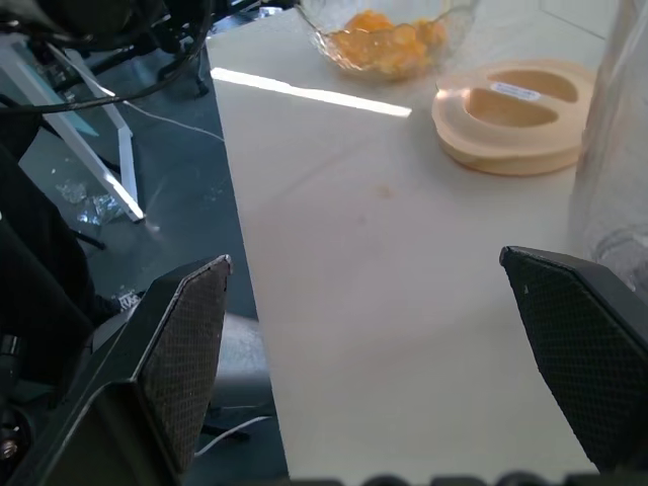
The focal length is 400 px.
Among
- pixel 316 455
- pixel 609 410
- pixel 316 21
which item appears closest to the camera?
pixel 609 410

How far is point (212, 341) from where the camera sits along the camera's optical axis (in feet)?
0.278

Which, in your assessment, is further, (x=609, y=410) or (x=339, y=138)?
(x=339, y=138)

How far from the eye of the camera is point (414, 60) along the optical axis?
38.7 centimetres

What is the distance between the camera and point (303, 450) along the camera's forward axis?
7.67 inches

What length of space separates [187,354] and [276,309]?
18.3 cm

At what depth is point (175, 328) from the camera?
6.9 cm

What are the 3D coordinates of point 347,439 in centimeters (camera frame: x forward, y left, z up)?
(19.3, -1.4, -9.6)

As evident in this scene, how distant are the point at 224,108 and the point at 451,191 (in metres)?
0.284

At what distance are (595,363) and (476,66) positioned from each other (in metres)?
0.391

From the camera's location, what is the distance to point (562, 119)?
0.271 meters

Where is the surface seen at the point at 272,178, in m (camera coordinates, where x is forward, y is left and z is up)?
(0.346, 0.039, 0.055)

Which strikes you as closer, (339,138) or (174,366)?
(174,366)

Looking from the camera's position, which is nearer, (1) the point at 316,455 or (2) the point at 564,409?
(2) the point at 564,409

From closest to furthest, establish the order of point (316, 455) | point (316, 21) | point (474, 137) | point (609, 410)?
point (609, 410), point (316, 455), point (474, 137), point (316, 21)

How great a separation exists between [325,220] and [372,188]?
45 millimetres

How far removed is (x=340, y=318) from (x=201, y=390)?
16.7cm

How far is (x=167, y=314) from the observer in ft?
0.225

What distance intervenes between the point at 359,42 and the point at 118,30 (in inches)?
9.07

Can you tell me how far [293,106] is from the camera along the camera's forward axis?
1.376ft

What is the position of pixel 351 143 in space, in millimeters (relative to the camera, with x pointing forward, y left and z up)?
(353, -30, 87)

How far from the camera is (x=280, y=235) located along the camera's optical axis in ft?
0.978

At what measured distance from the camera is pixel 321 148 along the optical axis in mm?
358
